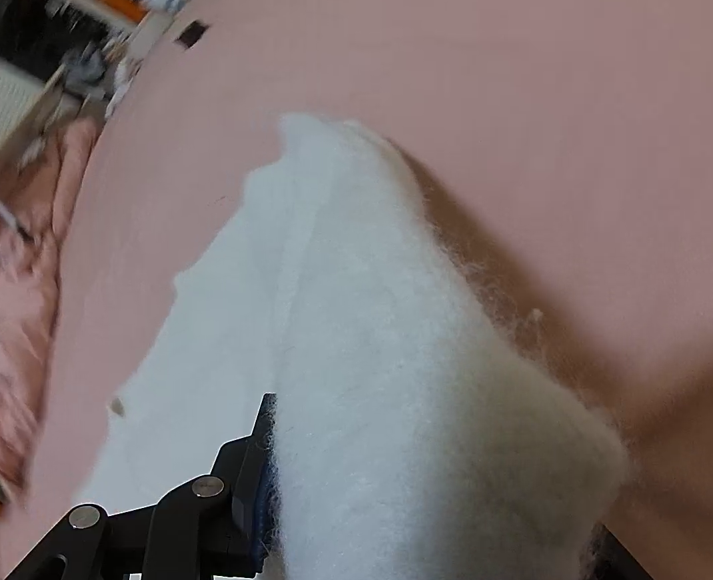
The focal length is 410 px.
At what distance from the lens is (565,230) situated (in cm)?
15.1

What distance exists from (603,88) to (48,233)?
45.63 inches

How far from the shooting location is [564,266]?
0.483ft

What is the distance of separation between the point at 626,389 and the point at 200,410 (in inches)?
9.38

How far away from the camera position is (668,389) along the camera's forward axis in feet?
0.351

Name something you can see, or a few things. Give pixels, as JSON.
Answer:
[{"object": "white garment", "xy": [428, 425]}]

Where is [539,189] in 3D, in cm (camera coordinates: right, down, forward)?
(8.0, -4.4, 16.4)

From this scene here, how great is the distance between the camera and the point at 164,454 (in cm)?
26.0

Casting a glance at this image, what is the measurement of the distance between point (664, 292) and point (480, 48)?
0.175 meters

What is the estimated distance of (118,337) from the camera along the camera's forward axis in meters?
0.401

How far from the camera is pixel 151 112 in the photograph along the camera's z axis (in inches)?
26.35

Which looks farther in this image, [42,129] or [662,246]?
[42,129]

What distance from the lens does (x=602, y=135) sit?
0.149 m

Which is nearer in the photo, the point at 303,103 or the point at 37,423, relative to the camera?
the point at 303,103

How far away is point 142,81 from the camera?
90.6 centimetres

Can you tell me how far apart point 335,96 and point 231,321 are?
7.16 inches

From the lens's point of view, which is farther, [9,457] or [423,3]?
[9,457]

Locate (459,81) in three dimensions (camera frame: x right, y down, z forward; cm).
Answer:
(6.2, -12.2, 21.4)
